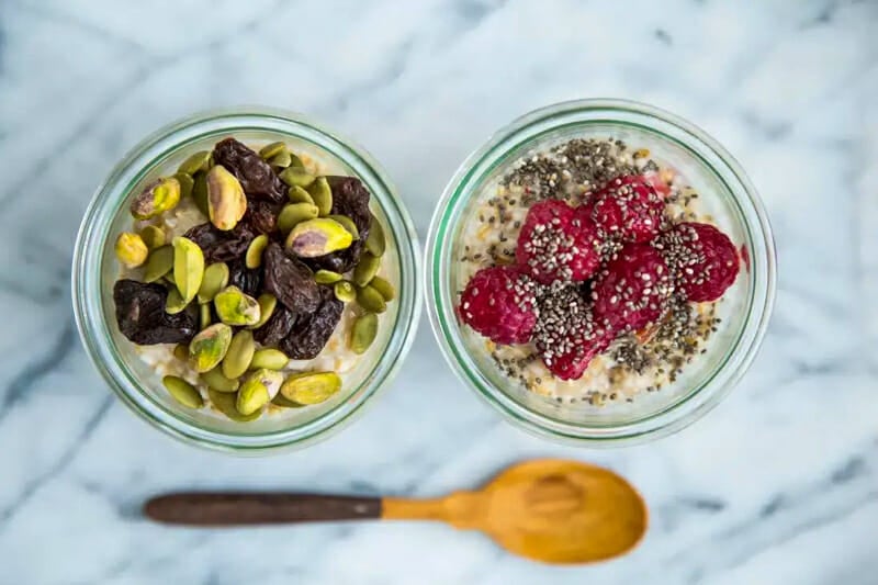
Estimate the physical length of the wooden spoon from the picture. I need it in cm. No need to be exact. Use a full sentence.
At full length, the wooden spoon measures close to 15 cm.
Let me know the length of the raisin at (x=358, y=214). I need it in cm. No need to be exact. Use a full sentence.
Along its longest axis, the raisin at (x=358, y=214) measures 3 cm.
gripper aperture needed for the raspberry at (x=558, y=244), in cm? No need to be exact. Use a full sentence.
A grasp on the raspberry at (x=558, y=244) requires a jaw opening of about 2 cm.
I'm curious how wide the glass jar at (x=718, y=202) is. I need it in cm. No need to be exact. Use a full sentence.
The glass jar at (x=718, y=202) is approximately 10 cm in width.
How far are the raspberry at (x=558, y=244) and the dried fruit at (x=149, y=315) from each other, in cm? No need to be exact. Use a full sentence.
From the raspberry at (x=558, y=244) to the dried fruit at (x=149, y=315) it is 11 cm.
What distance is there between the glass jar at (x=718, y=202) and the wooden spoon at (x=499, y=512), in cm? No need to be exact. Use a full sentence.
Between the glass jar at (x=718, y=202) and the wooden spoon at (x=499, y=512), the distance is 11 cm.
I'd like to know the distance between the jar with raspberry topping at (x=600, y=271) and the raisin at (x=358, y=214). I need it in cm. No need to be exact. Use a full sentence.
Taking depth into account, the jar with raspberry topping at (x=600, y=271) and the raisin at (x=358, y=214) are 7 cm apart.
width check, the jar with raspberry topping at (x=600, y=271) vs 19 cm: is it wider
Nope
